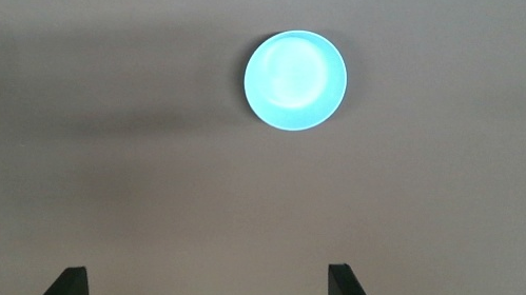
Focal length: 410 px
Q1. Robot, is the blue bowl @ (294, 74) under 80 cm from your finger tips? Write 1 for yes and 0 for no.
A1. 1

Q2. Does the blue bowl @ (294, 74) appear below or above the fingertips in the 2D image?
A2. above

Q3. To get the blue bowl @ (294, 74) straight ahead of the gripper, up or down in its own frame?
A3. up

